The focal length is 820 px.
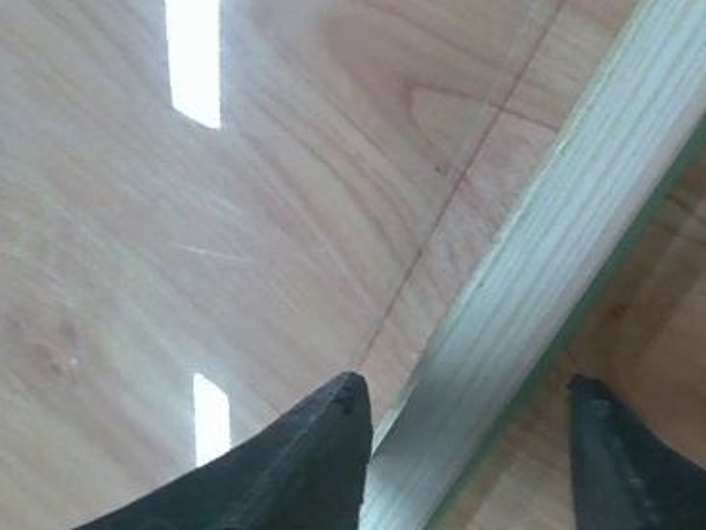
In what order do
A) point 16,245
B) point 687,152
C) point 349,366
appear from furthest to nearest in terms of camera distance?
1. point 16,245
2. point 349,366
3. point 687,152

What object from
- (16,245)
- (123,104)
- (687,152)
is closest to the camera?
(687,152)

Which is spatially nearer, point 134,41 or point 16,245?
point 134,41

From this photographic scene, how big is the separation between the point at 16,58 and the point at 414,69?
10.2 cm

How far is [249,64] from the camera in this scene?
0.171 meters

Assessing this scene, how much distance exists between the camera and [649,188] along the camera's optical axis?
0.395 feet

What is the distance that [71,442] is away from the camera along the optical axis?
21.8 centimetres

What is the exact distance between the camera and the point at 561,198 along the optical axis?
0.126 meters

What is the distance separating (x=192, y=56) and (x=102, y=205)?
0.140ft

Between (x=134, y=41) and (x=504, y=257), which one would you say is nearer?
(x=504, y=257)

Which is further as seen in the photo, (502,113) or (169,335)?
(169,335)

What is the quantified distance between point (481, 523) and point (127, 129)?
0.114 meters

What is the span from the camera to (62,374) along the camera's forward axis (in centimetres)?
21.5

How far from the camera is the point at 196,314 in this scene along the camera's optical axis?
189mm

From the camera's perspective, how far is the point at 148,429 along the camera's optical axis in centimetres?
20.4

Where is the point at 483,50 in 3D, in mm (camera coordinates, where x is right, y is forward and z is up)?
(23, 144, 38)

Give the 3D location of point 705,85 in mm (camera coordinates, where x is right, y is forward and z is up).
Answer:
(50, 112, 26)

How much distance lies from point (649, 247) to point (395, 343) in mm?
54

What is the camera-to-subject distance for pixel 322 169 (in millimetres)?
166

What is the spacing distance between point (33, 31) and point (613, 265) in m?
0.143

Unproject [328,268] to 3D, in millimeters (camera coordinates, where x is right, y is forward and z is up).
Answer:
(-4, 169, -1)

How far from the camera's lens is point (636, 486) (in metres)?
0.087
